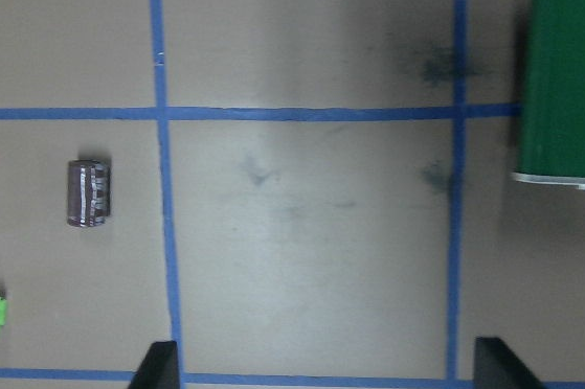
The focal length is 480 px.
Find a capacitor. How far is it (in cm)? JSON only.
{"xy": [87, 175], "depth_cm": 39.1}
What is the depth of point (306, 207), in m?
0.409
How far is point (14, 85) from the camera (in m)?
0.407
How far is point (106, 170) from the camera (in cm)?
40.8
